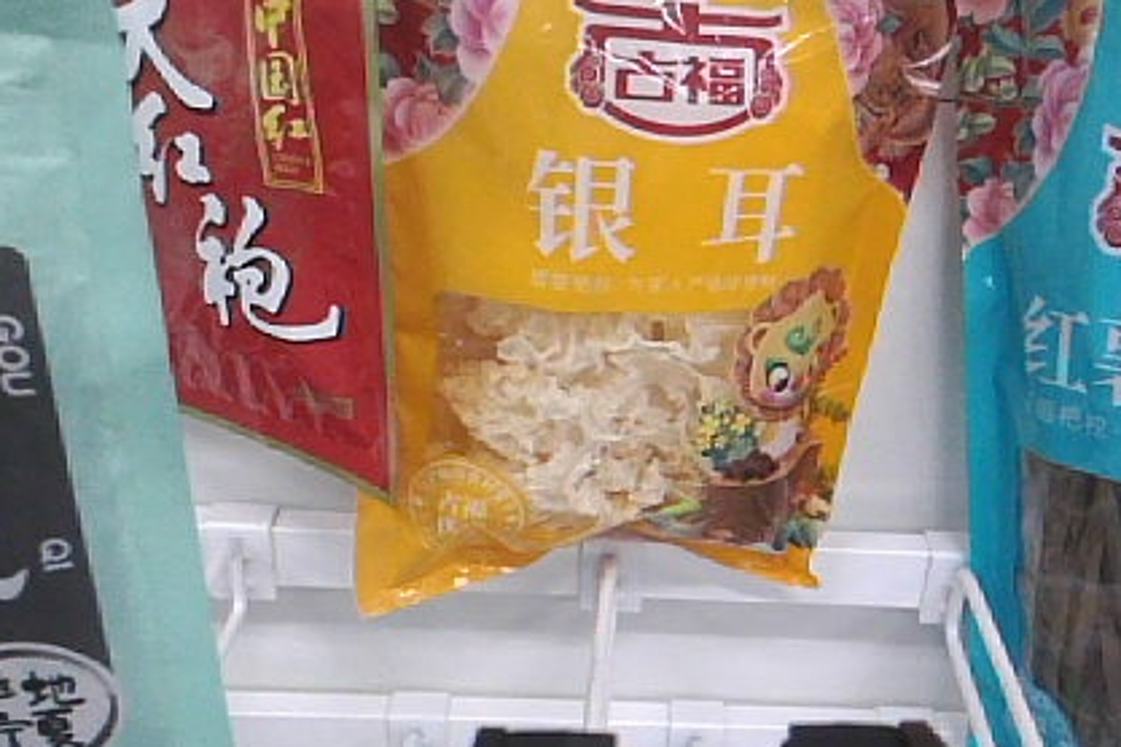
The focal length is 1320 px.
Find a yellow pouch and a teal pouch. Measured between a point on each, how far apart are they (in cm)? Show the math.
Yellow pouch: pixel (643, 237), depth ≈ 41.2 cm
Teal pouch: pixel (30, 654), depth ≈ 23.7 cm
Difference across the image ≈ 14.6 cm
Depth difference = 41.2 - 23.7 = 17.5 cm
Straight-line distance = √(difference across the image² + depth difference²) = √(14.6² + 17.5²) = 22.8 cm
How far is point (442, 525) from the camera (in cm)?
46.0
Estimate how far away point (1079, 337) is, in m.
0.447
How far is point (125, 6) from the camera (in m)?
0.406
